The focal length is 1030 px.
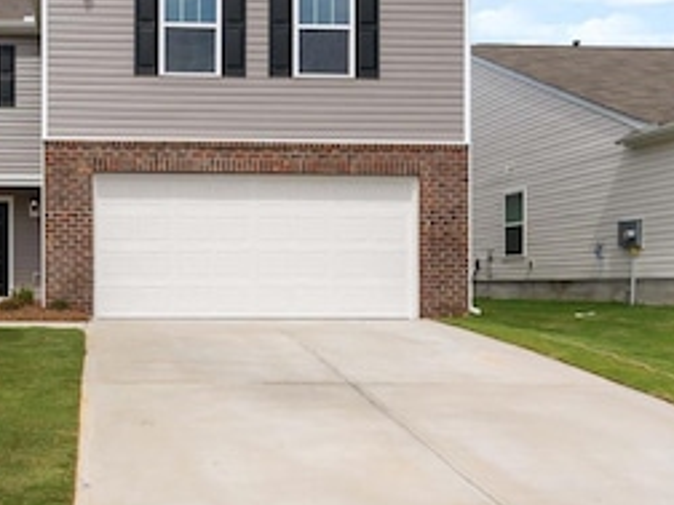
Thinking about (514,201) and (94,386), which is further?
(514,201)

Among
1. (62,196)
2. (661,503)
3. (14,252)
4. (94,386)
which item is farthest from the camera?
(14,252)

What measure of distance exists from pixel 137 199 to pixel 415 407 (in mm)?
6808

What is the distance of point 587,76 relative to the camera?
25093 mm

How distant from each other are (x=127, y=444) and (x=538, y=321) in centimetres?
1118

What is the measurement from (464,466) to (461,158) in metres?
8.76

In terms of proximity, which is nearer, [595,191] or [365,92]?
[365,92]

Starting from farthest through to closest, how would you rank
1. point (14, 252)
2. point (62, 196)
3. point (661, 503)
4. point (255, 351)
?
point (14, 252) → point (62, 196) → point (255, 351) → point (661, 503)

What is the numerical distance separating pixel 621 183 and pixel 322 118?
8.68 m

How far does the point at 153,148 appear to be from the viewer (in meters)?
15.5

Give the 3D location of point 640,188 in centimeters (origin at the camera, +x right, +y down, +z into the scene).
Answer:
(585, -131, 2187)

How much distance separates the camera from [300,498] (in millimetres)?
7492

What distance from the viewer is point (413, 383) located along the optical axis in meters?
11.4

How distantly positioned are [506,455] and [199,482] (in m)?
2.62

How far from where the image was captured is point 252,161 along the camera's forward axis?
51.9 ft

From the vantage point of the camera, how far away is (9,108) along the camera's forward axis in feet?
61.1

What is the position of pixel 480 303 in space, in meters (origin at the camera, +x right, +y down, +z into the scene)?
(3.10, 1.10, 24.32)

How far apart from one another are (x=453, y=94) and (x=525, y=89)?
370 inches

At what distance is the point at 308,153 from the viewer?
632 inches

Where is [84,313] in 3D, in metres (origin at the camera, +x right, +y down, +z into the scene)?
(-3.77, 0.94, 15.17)

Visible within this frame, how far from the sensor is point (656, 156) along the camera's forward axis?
21373mm

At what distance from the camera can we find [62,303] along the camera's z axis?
594 inches

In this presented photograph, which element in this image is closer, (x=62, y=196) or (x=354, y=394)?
(x=354, y=394)
